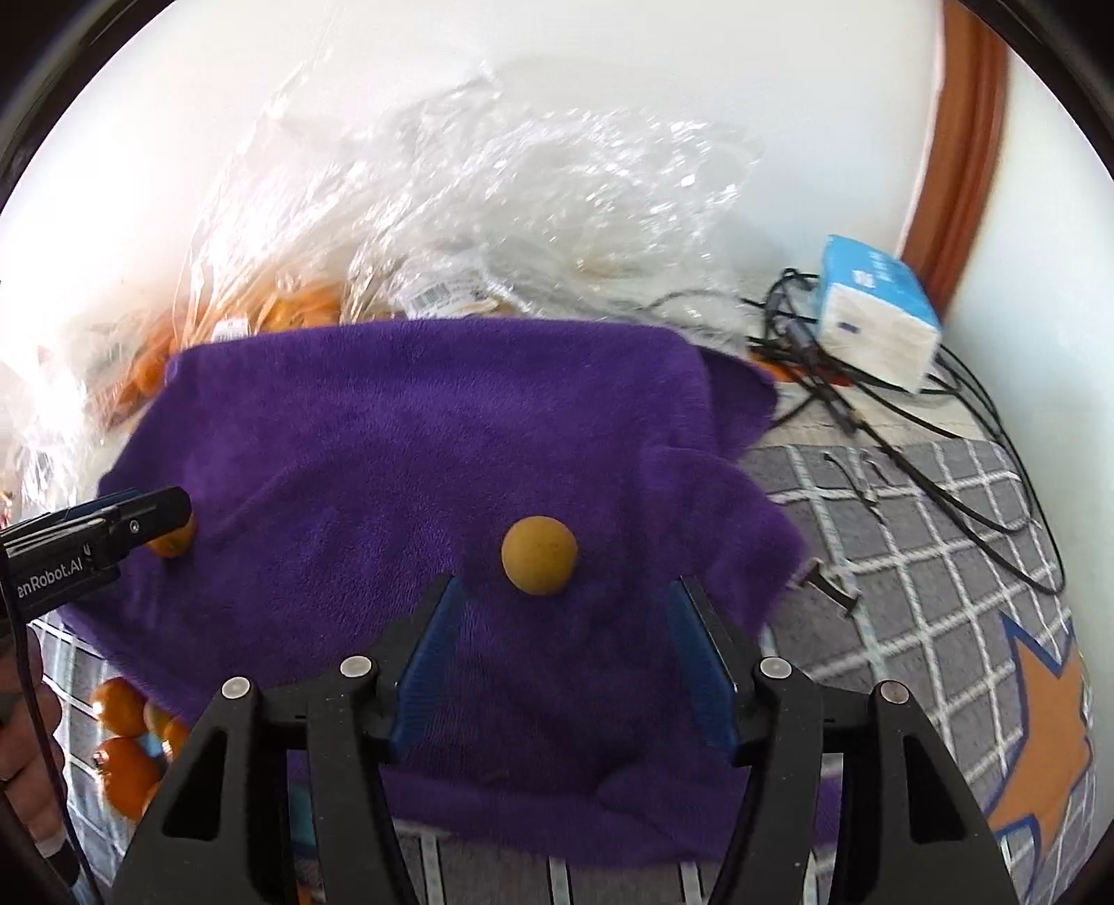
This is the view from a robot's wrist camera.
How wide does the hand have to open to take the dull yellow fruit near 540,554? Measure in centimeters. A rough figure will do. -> Roughly 3 centimetres.
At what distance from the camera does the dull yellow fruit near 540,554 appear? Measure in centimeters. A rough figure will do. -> Roughly 14 centimetres.
